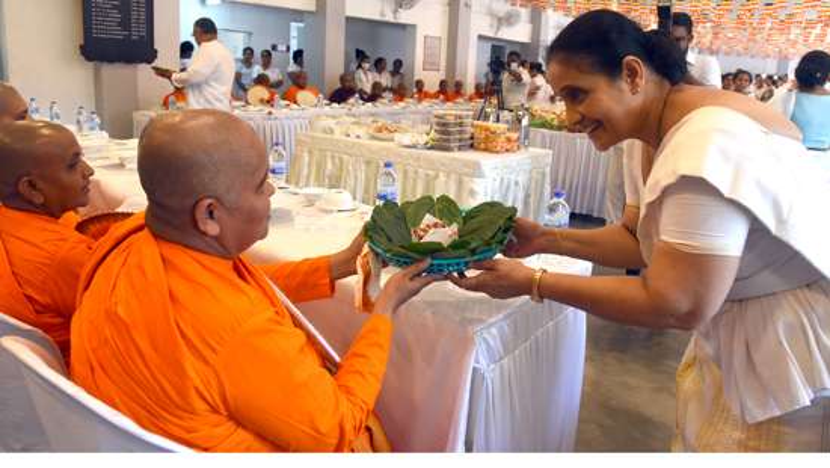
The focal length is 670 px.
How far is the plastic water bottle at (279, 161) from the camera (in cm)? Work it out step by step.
Edges: (277, 141), (280, 187)
Physical size ≈ 24.4 cm
Size in the image = sqrt((280 - 277)^2 + (187 - 141)^2) = 46 px
Depth = focal length * physical size / size in the image = 670 * 24.4 / 46 = 355.4 cm
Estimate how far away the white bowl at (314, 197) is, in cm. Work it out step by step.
Edges: (298, 192), (326, 192)
Physical size ≈ 10.8 cm
Size in the image = 326 - 298 = 28 px
Depth = focal length * physical size / size in the image = 670 * 10.8 / 28 = 258.4 cm
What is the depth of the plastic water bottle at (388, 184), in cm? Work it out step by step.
Edges: (386, 161), (387, 201)
Physical size ≈ 20.5 cm
Size in the image = sqrt((387 - 386)^2 + (201 - 161)^2) = 40 px
Depth = focal length * physical size / size in the image = 670 * 20.5 / 40 = 343.4 cm
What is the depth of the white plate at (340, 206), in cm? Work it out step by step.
Edges: (315, 207), (360, 205)
Physical size ≈ 16.4 cm
Size in the image = sqrt((360 - 315)^2 + (207 - 205)^2) = 45 px
Depth = focal length * physical size / size in the image = 670 * 16.4 / 45 = 244.2 cm
